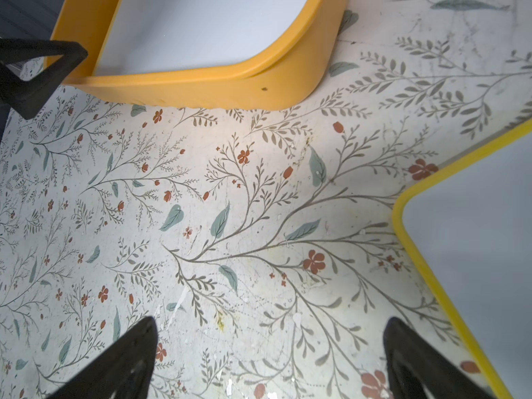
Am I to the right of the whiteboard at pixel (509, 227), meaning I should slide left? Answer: no
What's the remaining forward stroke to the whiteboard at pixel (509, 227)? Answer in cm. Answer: 4.4
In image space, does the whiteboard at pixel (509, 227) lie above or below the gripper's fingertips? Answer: above
